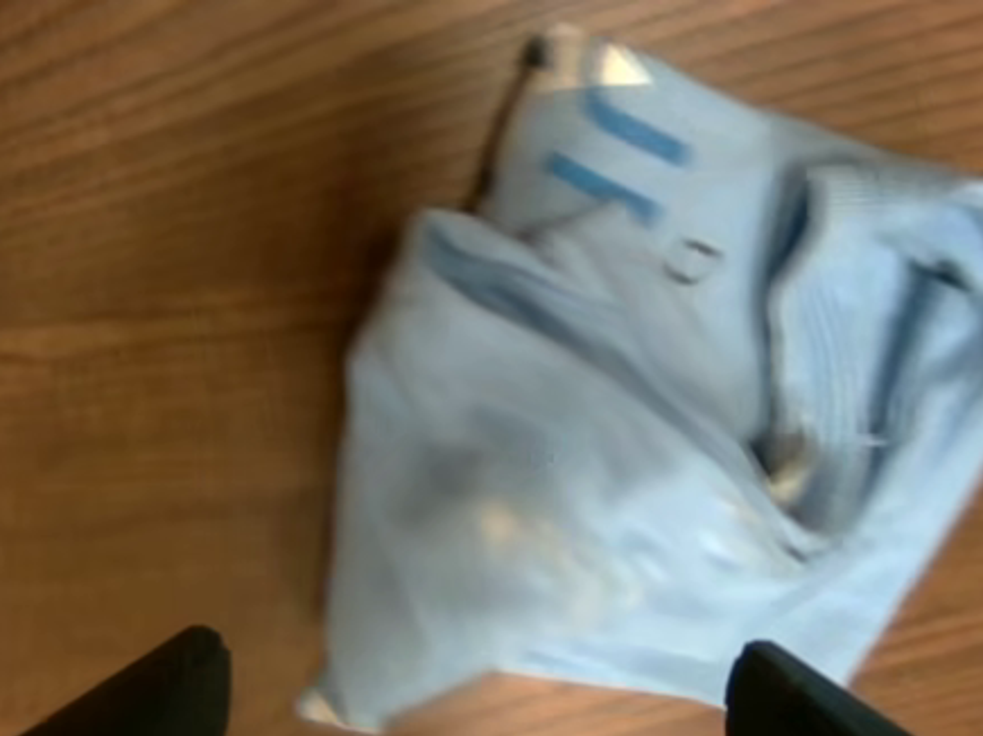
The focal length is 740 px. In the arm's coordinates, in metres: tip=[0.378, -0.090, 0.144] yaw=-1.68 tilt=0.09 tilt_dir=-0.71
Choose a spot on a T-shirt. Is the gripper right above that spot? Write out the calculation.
T-shirt: pixel (665, 452)
Where the gripper would land: (460, 367)
Gap right in the picture ≈ 0.060 m
Gap up in the picture ≈ -0.024 m
Picture right, in the arm's axes = (cos(yaw), sin(yaw)) = (cos(-1.68), sin(-1.68)) = (-0.109, -0.994)
Picture up, in the arm's axes = (-sin(yaw), cos(yaw)) = (0.994, -0.109)
Move = gap right × picture right + gap up × picture up = 0.060 × (-0.109, -0.994) + (-0.024) × (0.994, -0.109) = (-0.030, -0.057) m
Goal = tip + move = (0.378, -0.090) + (-0.030, -0.057) = (0.348, -0.147) m
Distance to move = √((-0.030)² + (-0.057)²) = 0.064 m
Lined up (within 0.02 m)? 0.064 ≥ 0.02, so no
